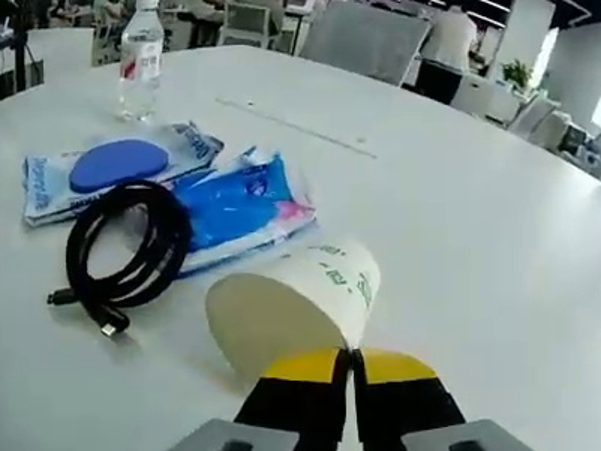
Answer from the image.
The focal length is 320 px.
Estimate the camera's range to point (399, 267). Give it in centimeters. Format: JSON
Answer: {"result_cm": 26.9}
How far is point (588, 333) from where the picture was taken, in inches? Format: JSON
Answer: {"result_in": 8.8}
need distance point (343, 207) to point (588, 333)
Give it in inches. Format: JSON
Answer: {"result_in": 12.4}
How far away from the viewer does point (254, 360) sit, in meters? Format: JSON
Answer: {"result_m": 0.138}
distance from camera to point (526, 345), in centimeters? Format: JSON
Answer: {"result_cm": 21.1}
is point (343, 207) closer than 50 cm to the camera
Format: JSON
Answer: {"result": true}
